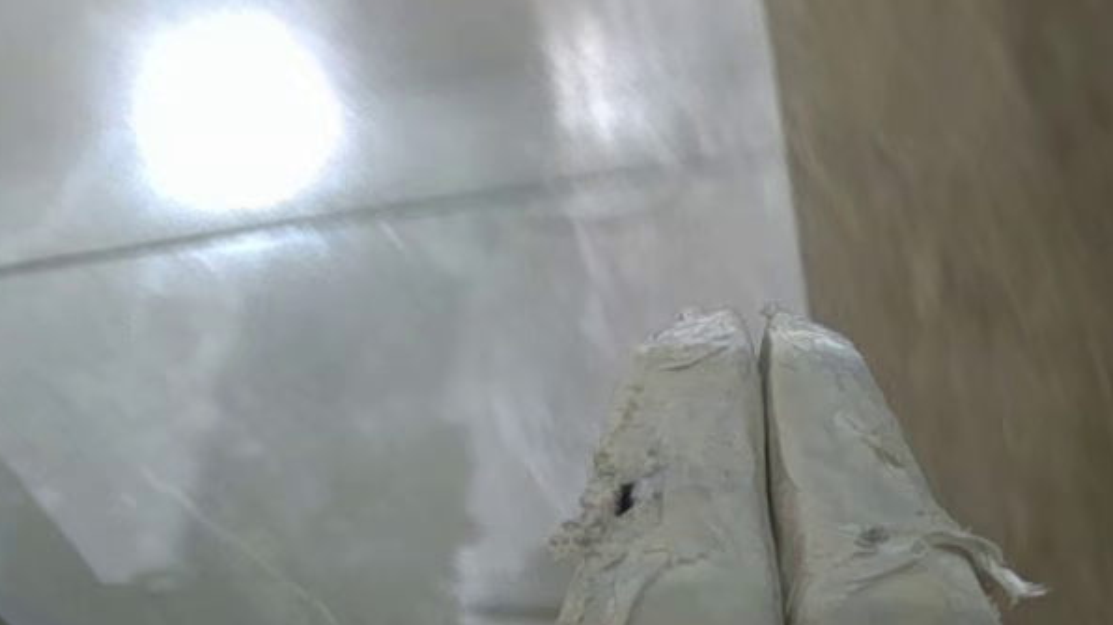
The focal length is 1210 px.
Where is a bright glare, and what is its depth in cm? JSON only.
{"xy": [234, 103], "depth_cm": 60.2}
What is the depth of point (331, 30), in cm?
60.9
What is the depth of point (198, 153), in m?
0.600
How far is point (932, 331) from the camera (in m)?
0.541
